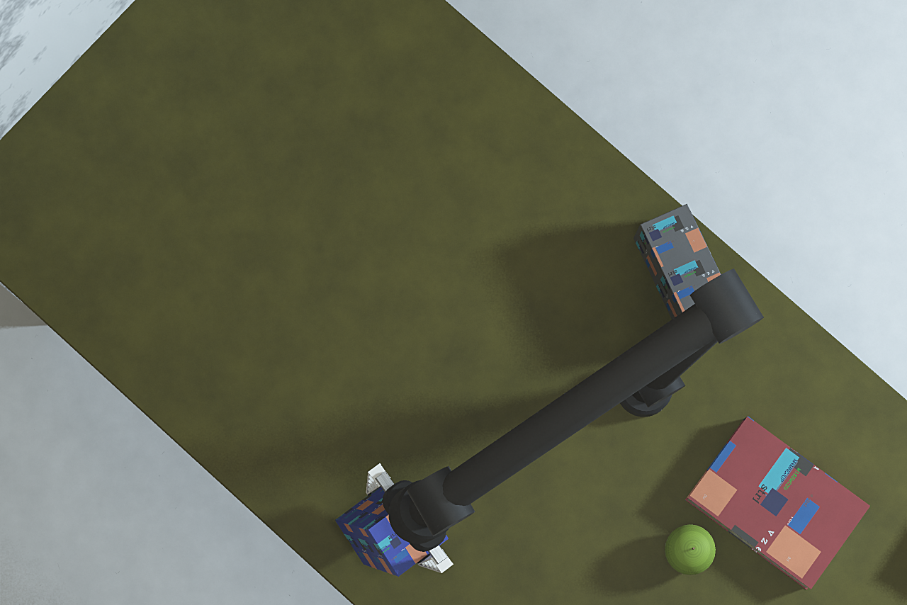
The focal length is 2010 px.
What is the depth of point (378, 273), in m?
2.573
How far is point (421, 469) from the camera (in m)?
2.532
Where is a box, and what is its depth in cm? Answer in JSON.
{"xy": [676, 257], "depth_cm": 248.8}
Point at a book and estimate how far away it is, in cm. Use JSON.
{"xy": [777, 503], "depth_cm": 249.7}
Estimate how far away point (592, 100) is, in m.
3.507
